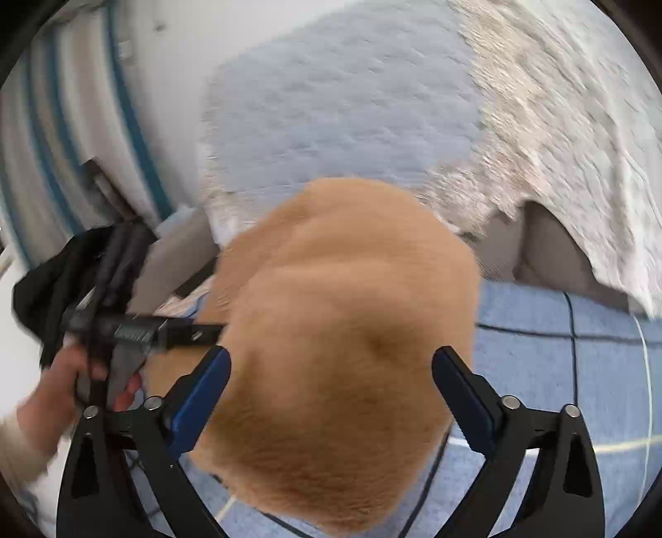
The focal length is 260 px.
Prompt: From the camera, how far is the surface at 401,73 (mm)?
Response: About 247 millimetres from the camera.

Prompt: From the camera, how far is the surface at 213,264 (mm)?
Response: About 666 millimetres from the camera.

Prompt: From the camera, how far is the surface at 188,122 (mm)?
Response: About 795 millimetres from the camera.

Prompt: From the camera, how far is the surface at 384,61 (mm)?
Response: About 250 millimetres from the camera.

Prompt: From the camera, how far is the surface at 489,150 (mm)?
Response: About 239 millimetres from the camera.

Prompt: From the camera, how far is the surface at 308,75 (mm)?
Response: About 313 millimetres from the camera.

